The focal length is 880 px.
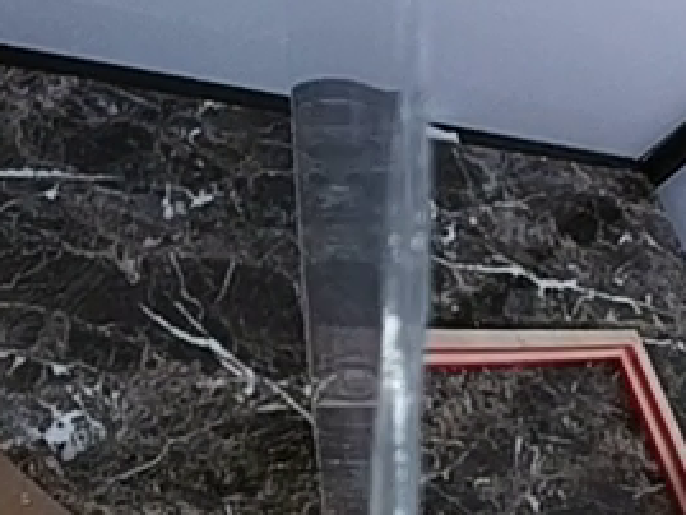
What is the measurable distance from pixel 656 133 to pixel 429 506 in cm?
61.2

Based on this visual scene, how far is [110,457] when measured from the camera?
435 millimetres

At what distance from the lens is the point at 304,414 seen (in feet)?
1.721

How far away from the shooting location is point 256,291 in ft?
1.807

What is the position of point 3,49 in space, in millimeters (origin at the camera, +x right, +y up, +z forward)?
(-222, 129, 529)

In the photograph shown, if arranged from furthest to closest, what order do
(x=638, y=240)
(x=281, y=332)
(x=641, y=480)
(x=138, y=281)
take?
(x=638, y=240) → (x=641, y=480) → (x=281, y=332) → (x=138, y=281)

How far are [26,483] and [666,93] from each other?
2.489 ft

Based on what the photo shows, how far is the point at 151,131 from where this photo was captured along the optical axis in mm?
570

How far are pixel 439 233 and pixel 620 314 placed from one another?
0.685ft

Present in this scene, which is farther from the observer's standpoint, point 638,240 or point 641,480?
point 638,240

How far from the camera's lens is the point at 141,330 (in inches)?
19.17

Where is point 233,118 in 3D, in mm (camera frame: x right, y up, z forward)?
(-79, 99, 621)

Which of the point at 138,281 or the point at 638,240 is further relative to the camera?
the point at 638,240

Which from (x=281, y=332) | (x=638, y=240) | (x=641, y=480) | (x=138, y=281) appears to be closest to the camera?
(x=138, y=281)

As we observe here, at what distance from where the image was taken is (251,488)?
0.473 m

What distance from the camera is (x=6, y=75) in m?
0.521

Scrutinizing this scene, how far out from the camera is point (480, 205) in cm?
73.7

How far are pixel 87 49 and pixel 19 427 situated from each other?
0.274 metres

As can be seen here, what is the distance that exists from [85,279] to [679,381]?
54.8 centimetres

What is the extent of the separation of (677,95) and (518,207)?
10.92 inches

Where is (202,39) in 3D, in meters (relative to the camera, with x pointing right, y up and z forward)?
(-0.100, 0.152, 0.597)

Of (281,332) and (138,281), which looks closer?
(138,281)

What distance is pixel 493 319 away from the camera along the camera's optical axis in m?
0.667
